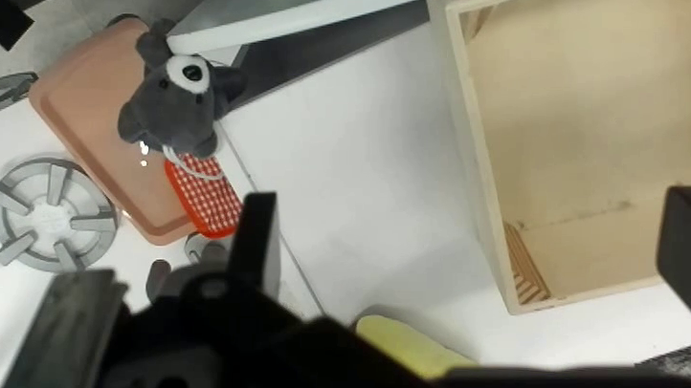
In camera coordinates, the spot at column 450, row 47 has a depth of 26 centimeters.
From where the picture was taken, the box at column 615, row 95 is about 31 centimeters away.
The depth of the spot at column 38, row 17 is 113 centimeters.
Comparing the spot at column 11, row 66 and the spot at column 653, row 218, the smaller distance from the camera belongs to the spot at column 653, row 218.
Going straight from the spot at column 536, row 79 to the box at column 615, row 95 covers 4 centimeters.
